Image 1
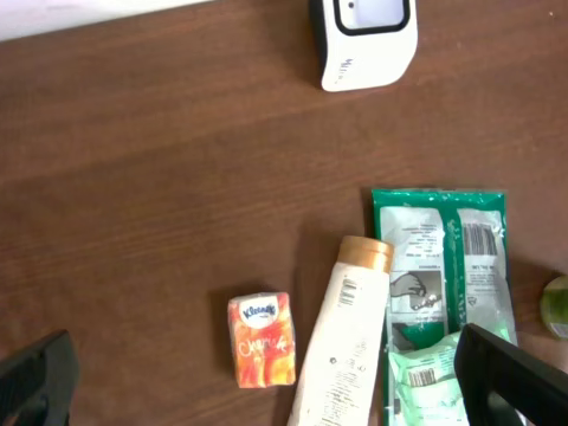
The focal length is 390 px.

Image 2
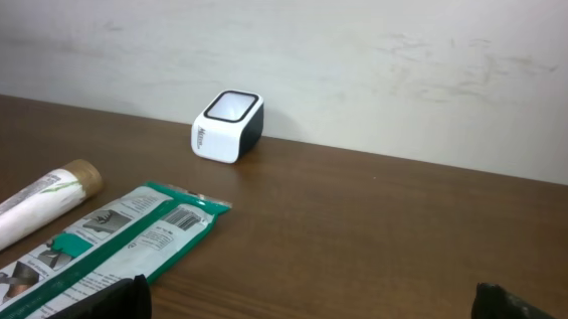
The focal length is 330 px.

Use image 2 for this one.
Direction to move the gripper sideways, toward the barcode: left.
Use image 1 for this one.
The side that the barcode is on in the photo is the right.
